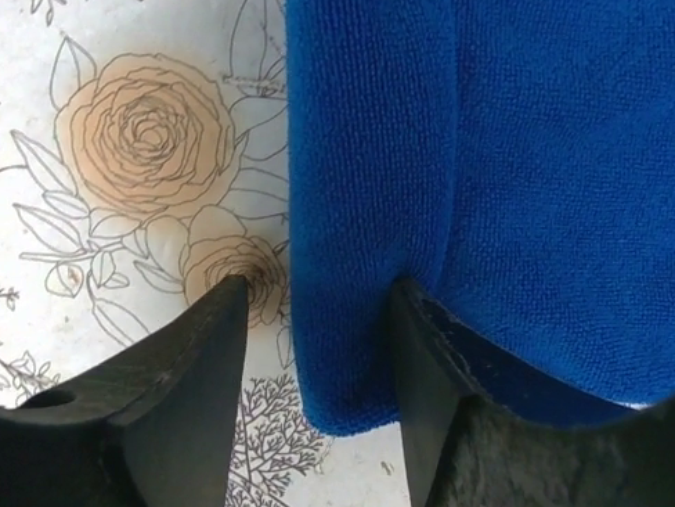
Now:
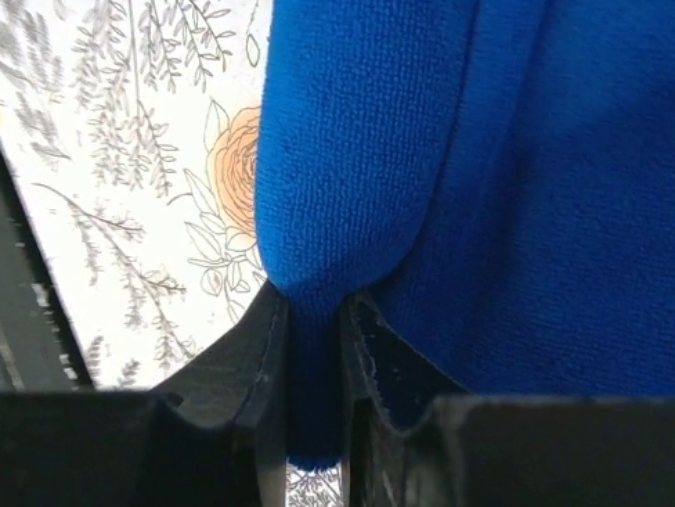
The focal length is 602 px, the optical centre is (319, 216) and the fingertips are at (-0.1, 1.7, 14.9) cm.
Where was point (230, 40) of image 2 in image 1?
out of view
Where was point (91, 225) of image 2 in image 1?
out of view
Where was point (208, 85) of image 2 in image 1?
[56, 15]
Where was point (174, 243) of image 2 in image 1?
out of view
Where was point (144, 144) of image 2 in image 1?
out of view
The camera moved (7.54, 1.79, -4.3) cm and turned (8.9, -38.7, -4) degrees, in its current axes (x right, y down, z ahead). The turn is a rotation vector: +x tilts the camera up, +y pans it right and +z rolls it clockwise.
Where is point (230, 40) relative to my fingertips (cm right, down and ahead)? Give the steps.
In image 1: out of view, so can't triangulate
Depth: about 17.8 cm
Right of the camera = (x - centre x) * depth / focal length = (230 - 319) * 17.8 / 602 = -2.6 cm
Down from the camera = (y - centre y) * depth / focal length = (40 - 216) * 17.8 / 602 = -5.2 cm
Offset = (right, down, depth) - fingertips = (-2.6, -5.2, 17.8) - (-0.1, 1.7, 14.9) = (-2.5, -6.9, 2.9) cm
Between the fingers? no
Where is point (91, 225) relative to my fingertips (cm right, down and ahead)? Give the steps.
In image 1: out of view, so can't triangulate
Depth: about 22.2 cm
Right of the camera = (x - centre x) * depth / focal length = (91 - 319) * 22.2 / 602 = -8.4 cm
Down from the camera = (y - centre y) * depth / focal length = (225 - 216) * 22.2 / 602 = 0.3 cm
Offset = (right, down, depth) - fingertips = (-8.4, 0.3, 22.2) - (-0.1, 1.7, 14.9) = (-8.3, -1.4, 7.3) cm
Between the fingers? no
